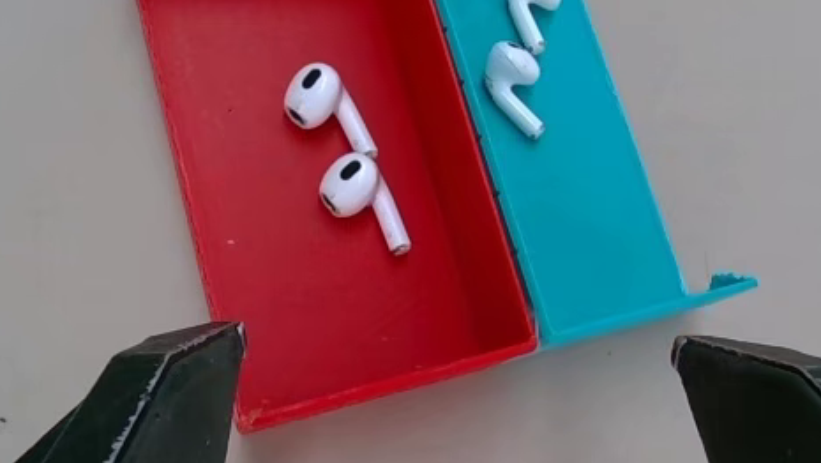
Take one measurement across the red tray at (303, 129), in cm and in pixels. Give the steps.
Physical span: about 8.1 cm
Endpoints: (177, 160), (460, 92)
Apparent span = sqrt((460 - 177)^2 + (160 - 92)^2) = 291 px
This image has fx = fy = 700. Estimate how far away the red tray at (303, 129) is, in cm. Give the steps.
Depth = focal length * physical span / apparent span = 700 * 8.1 / 291 = 19.5 cm
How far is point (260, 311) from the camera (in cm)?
18.5
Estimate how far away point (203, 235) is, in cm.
18.5
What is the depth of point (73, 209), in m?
0.179
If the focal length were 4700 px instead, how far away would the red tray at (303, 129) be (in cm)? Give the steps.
Depth = focal length * physical span / apparent span = 4700 * 8.1 / 291 = 130.8 cm
